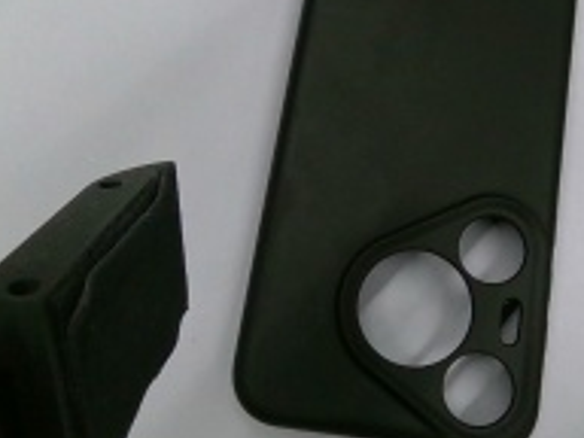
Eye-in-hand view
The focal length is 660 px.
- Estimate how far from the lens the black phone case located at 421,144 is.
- Roughly 177 mm
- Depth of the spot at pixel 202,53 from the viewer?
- Roughly 194 mm
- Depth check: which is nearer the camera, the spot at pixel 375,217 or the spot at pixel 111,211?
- The spot at pixel 111,211
